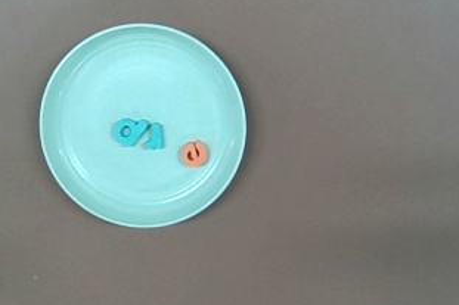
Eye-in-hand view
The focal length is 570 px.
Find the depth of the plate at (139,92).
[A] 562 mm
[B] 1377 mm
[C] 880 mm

A

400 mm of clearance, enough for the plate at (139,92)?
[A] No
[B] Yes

B

